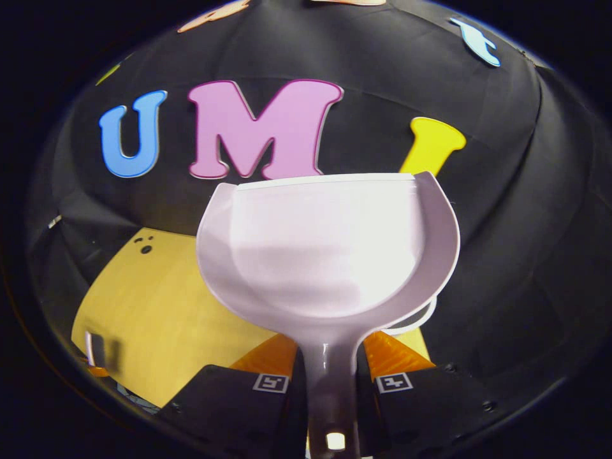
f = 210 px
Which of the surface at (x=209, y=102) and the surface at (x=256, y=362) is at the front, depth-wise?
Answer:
the surface at (x=256, y=362)
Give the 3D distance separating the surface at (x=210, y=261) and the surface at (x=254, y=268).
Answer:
0.038 m
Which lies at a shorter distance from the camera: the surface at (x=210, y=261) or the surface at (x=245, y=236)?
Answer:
the surface at (x=210, y=261)
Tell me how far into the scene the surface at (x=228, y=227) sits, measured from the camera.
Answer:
0.178 m
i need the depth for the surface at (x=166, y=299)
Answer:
0.364 m
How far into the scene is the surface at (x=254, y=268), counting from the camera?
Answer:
0.165 m
